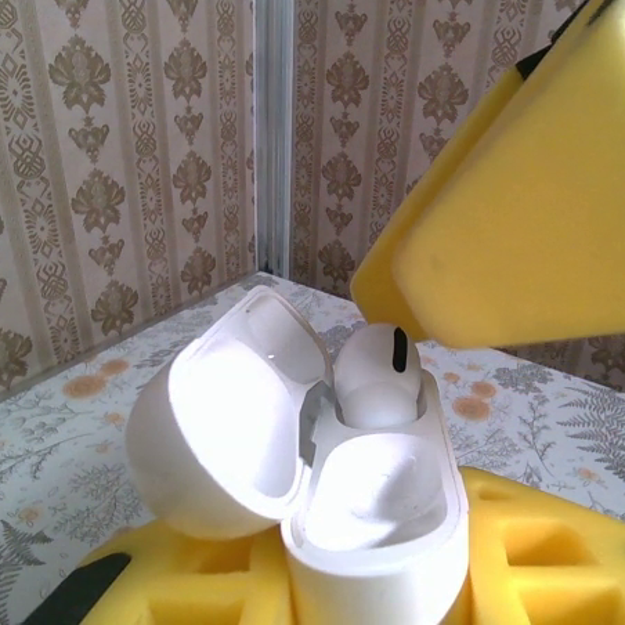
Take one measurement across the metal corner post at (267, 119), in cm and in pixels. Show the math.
True size ≈ 5.5 cm
Opposite edges: (255, 119), (292, 119)
Size in pixels = 292 − 255 = 37 px
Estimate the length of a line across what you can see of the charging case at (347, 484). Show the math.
True size ≈ 3.8 cm
Opposite edges: (176, 358), (466, 573)
Size in pixels = √((466 − 176)² + (573 − 358)²) = 361 px
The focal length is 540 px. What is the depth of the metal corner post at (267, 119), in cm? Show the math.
Depth = focal length × true size / size in pixels = 540 × 5.5 / 37 = 80.3 cm
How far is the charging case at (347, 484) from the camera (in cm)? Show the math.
Depth = focal length × true size / size in pixels = 540 × 3.8 / 361 = 5.7 cm
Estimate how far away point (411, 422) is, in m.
0.081
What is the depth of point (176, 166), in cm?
69.1
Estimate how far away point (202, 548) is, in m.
0.063
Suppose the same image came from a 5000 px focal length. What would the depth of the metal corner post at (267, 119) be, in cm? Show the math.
Depth = focal length × true size / size in pixels = 5000 × 5.5 / 37 = 743.2 cm
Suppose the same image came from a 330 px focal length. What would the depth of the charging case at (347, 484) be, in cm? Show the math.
Depth = focal length × true size / size in pixels = 330 × 3.8 / 361 = 3.5 cm
